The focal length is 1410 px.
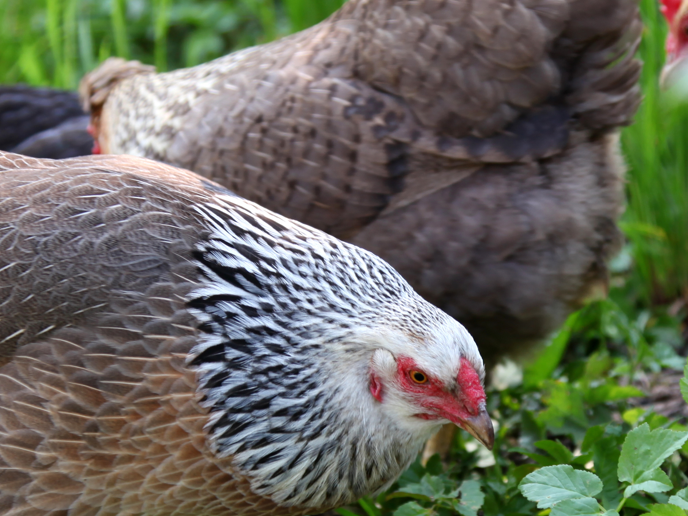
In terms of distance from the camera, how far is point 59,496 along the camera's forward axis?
239cm

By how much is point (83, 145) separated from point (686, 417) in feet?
6.23

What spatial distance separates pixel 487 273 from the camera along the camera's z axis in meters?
3.26

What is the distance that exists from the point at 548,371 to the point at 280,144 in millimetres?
838

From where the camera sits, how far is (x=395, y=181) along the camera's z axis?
3366 mm

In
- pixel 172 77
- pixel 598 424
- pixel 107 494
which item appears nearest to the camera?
pixel 107 494

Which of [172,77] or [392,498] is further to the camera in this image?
[172,77]

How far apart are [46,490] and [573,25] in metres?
1.73

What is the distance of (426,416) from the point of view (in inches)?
101

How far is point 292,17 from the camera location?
436 centimetres

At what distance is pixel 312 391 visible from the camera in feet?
8.20

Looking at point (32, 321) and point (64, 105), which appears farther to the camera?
point (64, 105)

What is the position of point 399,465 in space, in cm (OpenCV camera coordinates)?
(10, 39, 263)

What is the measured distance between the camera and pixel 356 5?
11.6ft

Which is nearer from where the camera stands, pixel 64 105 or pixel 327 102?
pixel 327 102

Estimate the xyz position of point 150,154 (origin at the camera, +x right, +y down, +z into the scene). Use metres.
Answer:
(-0.50, -0.27, 3.66)

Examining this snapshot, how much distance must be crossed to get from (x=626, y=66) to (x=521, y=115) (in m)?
0.27

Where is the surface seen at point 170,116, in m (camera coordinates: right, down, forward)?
(-0.45, -0.37, 3.67)

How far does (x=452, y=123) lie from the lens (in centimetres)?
338

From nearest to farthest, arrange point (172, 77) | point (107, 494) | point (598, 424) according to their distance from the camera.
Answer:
point (107, 494)
point (598, 424)
point (172, 77)

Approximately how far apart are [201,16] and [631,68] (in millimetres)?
1911

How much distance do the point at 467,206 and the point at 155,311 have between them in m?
1.08

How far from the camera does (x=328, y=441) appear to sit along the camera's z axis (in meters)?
2.50
